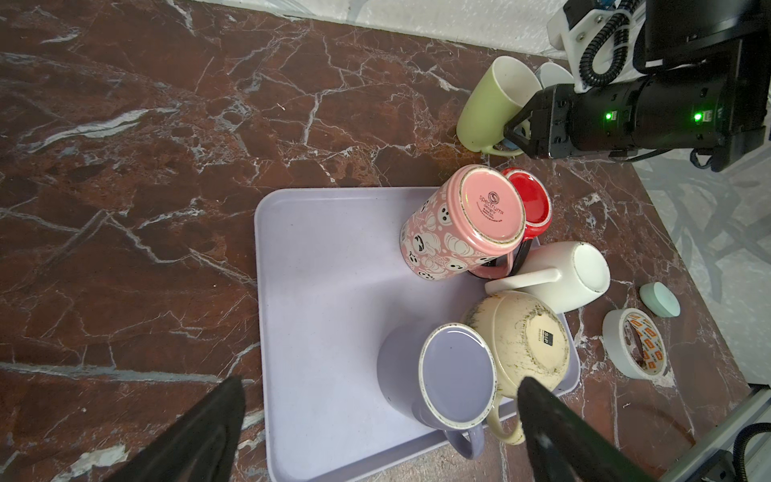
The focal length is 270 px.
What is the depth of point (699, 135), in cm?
19.6
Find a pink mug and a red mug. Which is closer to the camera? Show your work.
Pink mug: pixel (464, 228), depth ≈ 23.1 cm
Red mug: pixel (531, 189), depth ≈ 32.2 cm
Compare the depths: 23.1 < 32.2
Answer: pink mug
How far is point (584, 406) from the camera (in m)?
0.355
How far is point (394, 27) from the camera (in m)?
0.493
